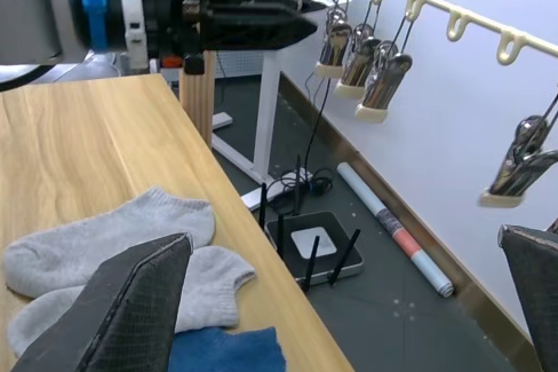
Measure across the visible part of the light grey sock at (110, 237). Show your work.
True size ~ 18.2 cm
Opposite edges: (5, 272), (209, 206)
Size in pixels = sqrt((209 - 5)**2 + (272 - 206)**2) = 214 px
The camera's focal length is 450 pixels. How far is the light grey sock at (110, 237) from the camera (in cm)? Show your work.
Distance = focal length * true size / size in pixels = 450 * 18.2 / 214 = 38.3 cm
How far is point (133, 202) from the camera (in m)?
0.436
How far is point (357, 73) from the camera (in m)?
0.351
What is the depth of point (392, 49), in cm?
33.2
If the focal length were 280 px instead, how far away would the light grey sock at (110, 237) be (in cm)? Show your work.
Distance = focal length * true size / size in pixels = 280 * 18.2 / 214 = 23.8 cm
